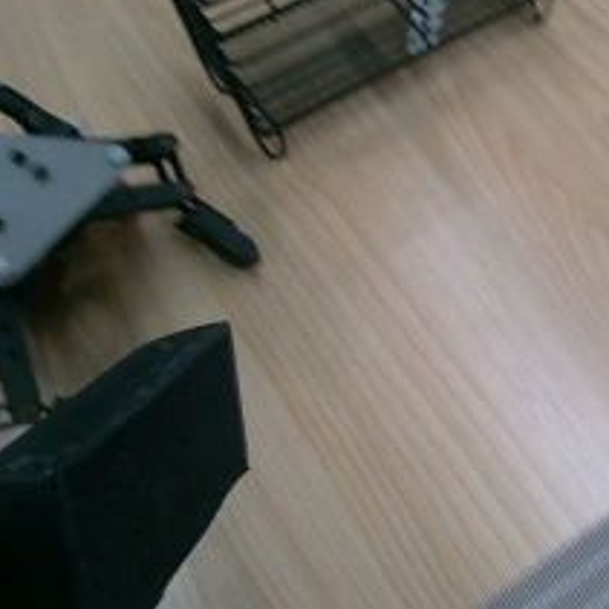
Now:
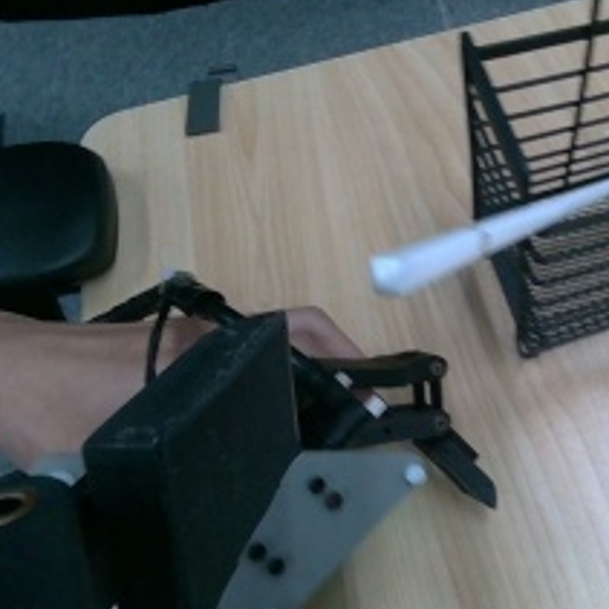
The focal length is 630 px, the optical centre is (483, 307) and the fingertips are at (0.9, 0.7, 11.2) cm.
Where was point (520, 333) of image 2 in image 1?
[253, 127]
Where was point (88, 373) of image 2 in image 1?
out of view
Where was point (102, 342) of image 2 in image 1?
out of view
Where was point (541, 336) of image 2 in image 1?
[274, 124]
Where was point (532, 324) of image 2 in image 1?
[258, 111]
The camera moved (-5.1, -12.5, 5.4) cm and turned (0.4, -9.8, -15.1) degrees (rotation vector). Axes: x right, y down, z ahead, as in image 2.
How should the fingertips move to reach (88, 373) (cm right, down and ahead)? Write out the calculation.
Match in image 1: out of view, so can't triangulate
Depth ≈ 21.2 cm
Right of the camera = (x - centre x) × depth / focal length = (88 - 483) × 21.2 / 630 = -13.3 cm
Down from the camera = (y - centre y) × depth / focal length = (373 - 307) × 21.2 / 630 = 2.2 cm
From the fingertips = (right, down, depth) - fingertips = (-13.3, 2.2, 21.2) - (0.9, 0.7, 11.2) = (-14.2, 1.5, 10.0) cm
Between the fingers? no
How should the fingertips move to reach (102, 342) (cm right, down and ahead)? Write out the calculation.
Match in image 1: out of view, so can't triangulate
Depth ≈ 22.0 cm
Right of the camera = (x - centre x) × depth / focal length = (102 - 483) × 22.0 / 630 = -13.3 cm
Down from the camera = (y - centre y) × depth / focal length = (342 - 307) × 22.0 / 630 = 1.2 cm
From the fingertips = (right, down, depth) - fingertips = (-13.3, 1.2, 22.0) - (0.9, 0.7, 11.2) = (-14.2, 0.5, 10.8) cm
Between the fingers? no
